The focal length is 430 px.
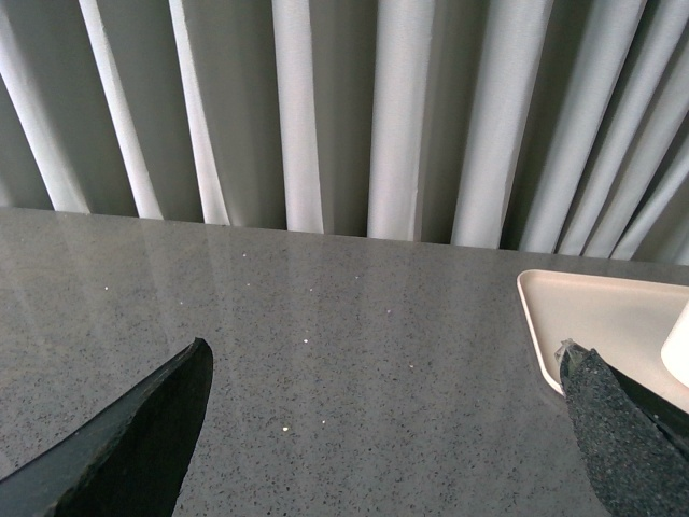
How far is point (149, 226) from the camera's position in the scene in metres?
0.68

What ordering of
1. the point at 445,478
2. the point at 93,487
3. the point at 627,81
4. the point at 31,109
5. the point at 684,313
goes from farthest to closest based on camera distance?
the point at 31,109 > the point at 627,81 > the point at 684,313 > the point at 445,478 > the point at 93,487

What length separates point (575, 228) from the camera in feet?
2.02

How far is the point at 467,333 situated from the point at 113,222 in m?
0.58

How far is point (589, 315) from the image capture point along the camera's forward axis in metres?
0.51

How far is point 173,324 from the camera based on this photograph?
47.9 cm

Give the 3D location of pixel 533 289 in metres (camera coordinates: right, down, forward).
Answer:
(0.247, 0.031, 0.557)

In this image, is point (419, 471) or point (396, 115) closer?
point (419, 471)

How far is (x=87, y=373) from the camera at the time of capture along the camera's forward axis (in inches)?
16.37

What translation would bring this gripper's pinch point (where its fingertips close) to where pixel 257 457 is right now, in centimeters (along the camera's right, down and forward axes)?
(-7.7, 13.1, 23.8)

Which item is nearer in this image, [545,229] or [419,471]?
[419,471]

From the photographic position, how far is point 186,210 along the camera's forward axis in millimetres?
723

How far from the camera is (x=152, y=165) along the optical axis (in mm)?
650

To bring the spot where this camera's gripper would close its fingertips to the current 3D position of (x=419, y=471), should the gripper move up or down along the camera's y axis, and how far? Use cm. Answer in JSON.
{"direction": "down", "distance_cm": 14.0}

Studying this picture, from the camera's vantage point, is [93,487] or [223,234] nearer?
[93,487]

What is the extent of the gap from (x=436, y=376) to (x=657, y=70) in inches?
16.55

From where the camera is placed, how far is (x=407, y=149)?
0.58 meters

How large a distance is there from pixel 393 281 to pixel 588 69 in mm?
339

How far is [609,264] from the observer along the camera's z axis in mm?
620

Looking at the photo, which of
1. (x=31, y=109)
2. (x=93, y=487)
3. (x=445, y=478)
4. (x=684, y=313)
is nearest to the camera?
(x=93, y=487)

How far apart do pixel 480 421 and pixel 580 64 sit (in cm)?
42.4

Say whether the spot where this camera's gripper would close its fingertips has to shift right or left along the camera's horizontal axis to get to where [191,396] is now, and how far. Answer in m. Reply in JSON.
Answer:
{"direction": "left", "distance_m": 0.040}

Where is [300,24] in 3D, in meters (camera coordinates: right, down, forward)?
(-0.050, -0.283, 0.501)

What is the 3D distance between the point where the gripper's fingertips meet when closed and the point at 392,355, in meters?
0.35

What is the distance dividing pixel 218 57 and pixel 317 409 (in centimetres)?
44.9

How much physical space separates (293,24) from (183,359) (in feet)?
1.69

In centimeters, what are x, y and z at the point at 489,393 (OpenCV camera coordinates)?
(13.7, 12.1, 40.4)
